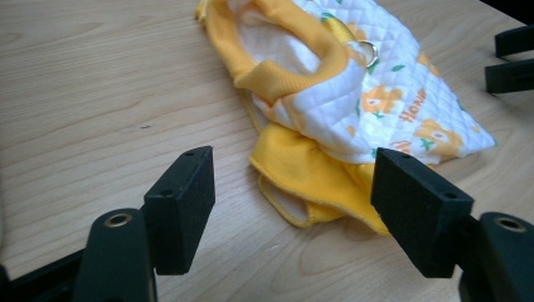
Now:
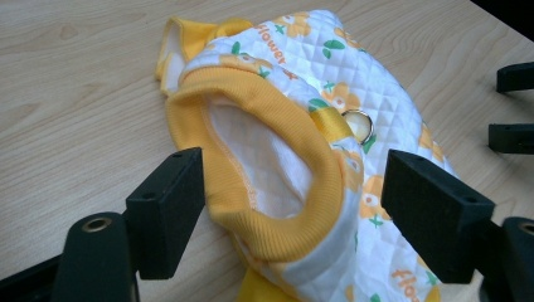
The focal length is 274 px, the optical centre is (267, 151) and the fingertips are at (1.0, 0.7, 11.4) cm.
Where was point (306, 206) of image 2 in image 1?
[315, 73]
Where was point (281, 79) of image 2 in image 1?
[299, 0]
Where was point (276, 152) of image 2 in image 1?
[293, 49]
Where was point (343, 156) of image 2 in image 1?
[348, 47]
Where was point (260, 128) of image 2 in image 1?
[280, 36]
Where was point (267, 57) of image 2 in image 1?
out of view
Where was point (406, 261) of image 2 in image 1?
[403, 135]
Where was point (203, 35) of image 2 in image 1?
out of view
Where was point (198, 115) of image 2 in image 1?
[229, 26]
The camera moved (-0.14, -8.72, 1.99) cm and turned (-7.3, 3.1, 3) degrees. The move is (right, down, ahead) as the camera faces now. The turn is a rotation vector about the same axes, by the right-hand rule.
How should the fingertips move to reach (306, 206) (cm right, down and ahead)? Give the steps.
Same point in image 1: (315, 73)
Lens distortion: small
Corrected for the turn = (315, 73) rotated by (7.3, -3.1, -3) degrees = (296, 32)
Disparity in y = 32 - 206 = -174 px
Pixels from centre = 32 - 151 = -119 px
Depth = (focal length * move down - pixels from centre * move ahead) / disparity = (274 * (-8.72) - (-119) * 1.99) / (-174) = (-2389.28 - (-236.81)) / (-174) = -2152.47 / (-174) = 12.4 cm
Right of the camera = (x - centre x) * depth / focal length = (306 - 267) * 12.4 / 274 = 1.8 cm
Down from the camera = (y - centre y) * depth / focal length = (206 - 151) * 12.4 / 274 = 2.5 cm
Offset = (right, down, depth) - fingertips = (1.8, 2.5, 12.4) - (1.0, 0.7, 11.4) = (0.8, 1.8, 1.0) cm
Between the fingers? no
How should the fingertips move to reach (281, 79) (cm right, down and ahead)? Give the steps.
Same point in image 1: (299, 0)
Lens distortion: small
Corrected for the turn = (299, 0) rotated by (7.3, -3.1, -3) degrees = (277, -50)
Disparity in y = -50 - 79 = -129 px
Pixels from centre = -50 - 151 = -201 px
Depth = (focal length * move down - pixels from centre * move ahead) / disparity = (274 * (-8.72) - (-201) * 1.99) / (-129) = (-2389.28 - (-399.99)) / (-129) = -1989.29 / (-129) = 15.4 cm
Right of the camera = (x - centre x) * depth / focal length = (281 - 267) * 15.4 / 274 = 0.8 cm
Down from the camera = (y - centre y) * depth / focal length = (79 - 151) * 15.4 / 274 = -4.0 cm
Offset = (right, down, depth) - fingertips = (0.8, -4.0, 15.4) - (1.0, 0.7, 11.4) = (-0.2, -4.7, 4.0) cm
Between the fingers? no
